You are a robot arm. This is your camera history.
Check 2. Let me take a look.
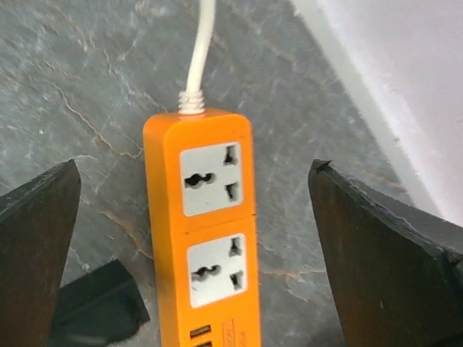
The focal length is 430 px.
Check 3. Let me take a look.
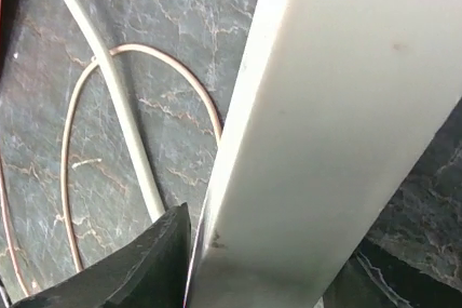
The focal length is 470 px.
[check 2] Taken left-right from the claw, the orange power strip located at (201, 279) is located 0.3 centimeters to the right.
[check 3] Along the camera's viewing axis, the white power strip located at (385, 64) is 7.3 centimeters out.
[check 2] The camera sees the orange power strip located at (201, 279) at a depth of 21.7 centimeters.
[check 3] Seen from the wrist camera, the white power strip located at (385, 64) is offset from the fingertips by 2.2 centimeters to the right.
